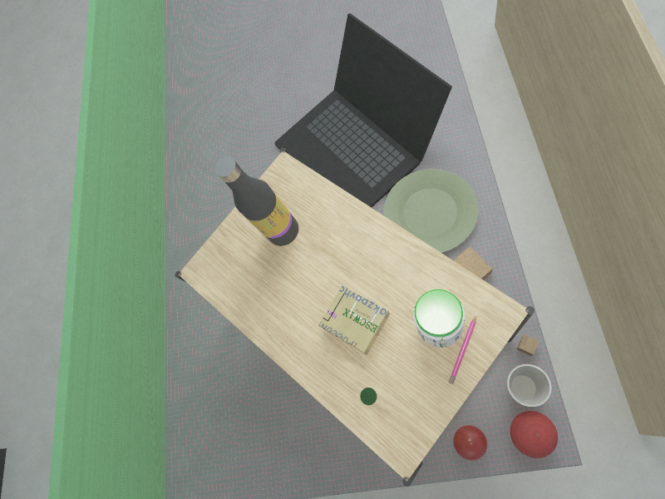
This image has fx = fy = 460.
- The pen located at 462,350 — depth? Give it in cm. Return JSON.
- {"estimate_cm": 67.9}
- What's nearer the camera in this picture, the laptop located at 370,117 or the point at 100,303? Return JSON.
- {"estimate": "point at 100,303"}
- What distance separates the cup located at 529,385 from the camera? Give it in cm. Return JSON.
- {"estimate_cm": 89.9}
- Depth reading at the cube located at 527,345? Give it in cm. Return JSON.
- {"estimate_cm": 90.0}
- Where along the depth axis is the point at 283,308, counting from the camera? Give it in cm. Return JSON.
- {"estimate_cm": 77.5}
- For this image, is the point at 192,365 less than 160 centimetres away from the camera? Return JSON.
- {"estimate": true}
